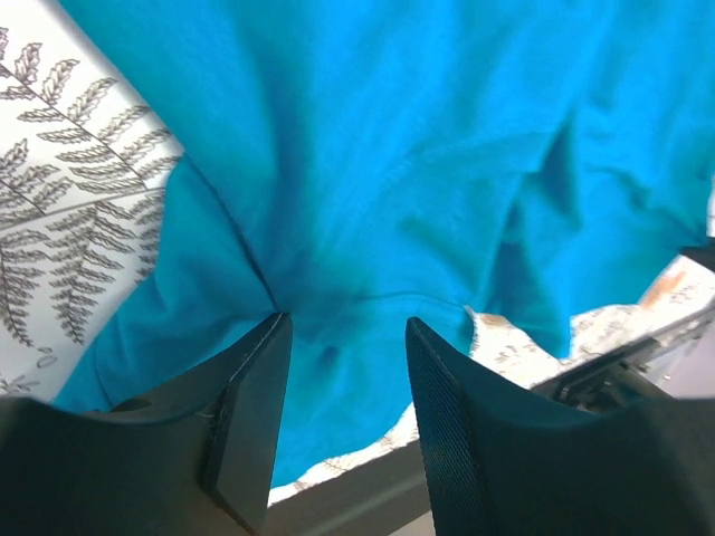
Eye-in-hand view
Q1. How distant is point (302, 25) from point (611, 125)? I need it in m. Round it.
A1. The estimated distance from point (302, 25) to point (611, 125) is 0.19 meters.

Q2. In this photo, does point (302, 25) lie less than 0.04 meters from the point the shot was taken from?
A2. no

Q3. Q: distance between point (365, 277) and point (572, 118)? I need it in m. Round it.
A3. The distance separating point (365, 277) and point (572, 118) is roughly 0.10 meters.

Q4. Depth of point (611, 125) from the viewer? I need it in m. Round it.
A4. The z-distance from the camera to point (611, 125) is 0.22 meters.

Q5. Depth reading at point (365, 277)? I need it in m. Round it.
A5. The range from the camera to point (365, 277) is 0.16 meters.

